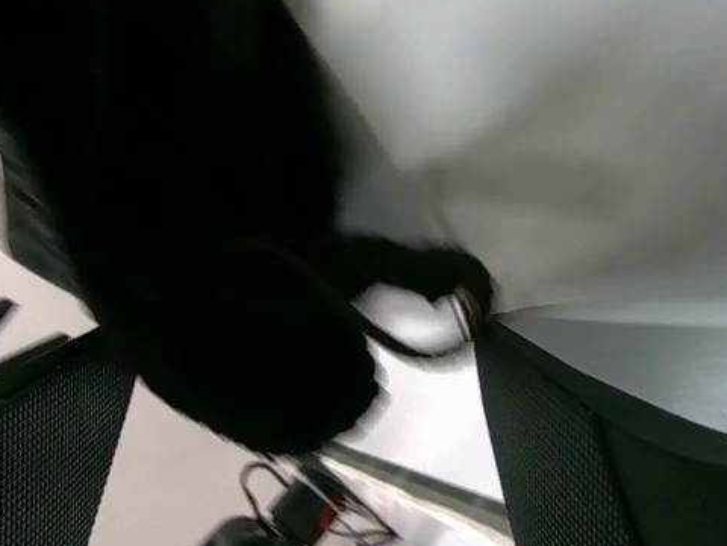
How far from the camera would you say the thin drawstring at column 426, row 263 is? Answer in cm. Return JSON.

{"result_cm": 13.3}

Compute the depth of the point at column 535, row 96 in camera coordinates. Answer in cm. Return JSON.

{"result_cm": 8.8}

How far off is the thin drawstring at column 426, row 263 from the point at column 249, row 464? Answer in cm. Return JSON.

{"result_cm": 84.3}

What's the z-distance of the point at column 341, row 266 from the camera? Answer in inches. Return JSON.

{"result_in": 5.0}

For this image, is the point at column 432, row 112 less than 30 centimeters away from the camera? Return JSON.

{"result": true}

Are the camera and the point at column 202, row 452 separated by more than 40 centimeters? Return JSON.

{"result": true}

